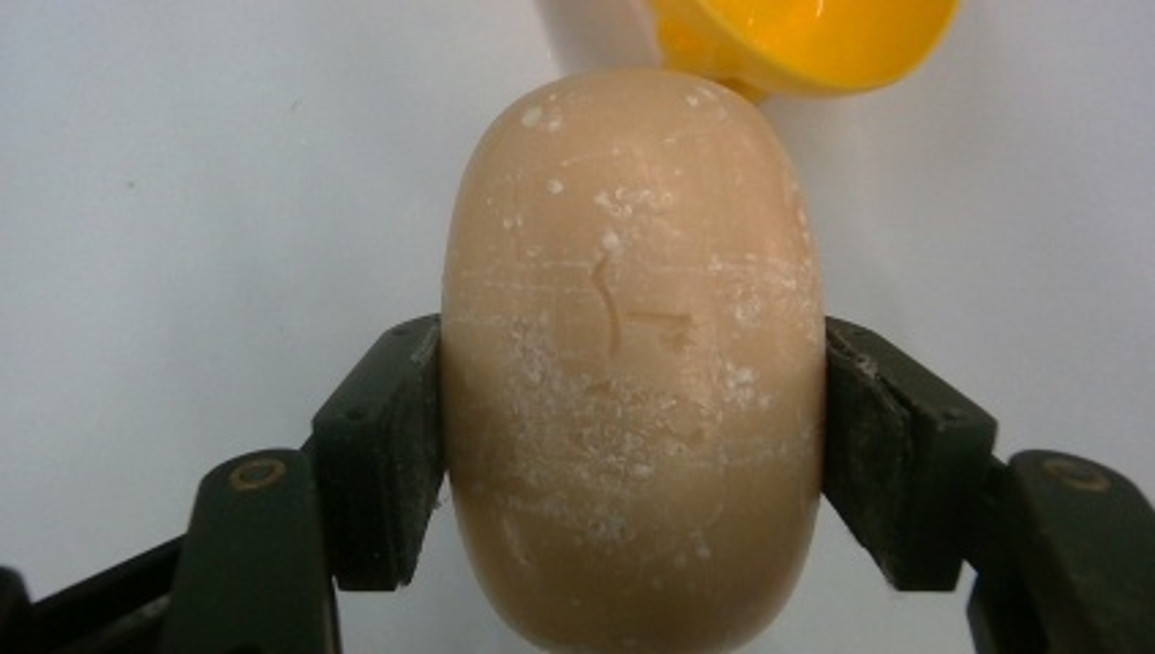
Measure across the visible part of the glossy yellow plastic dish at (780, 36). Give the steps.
True span ≈ 5.6 cm
Opposite edges: (666, 50), (930, 50)
Apparent span = 930 - 666 = 264 px
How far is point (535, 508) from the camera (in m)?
0.075
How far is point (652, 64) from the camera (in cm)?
16.7
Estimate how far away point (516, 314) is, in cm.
7.3
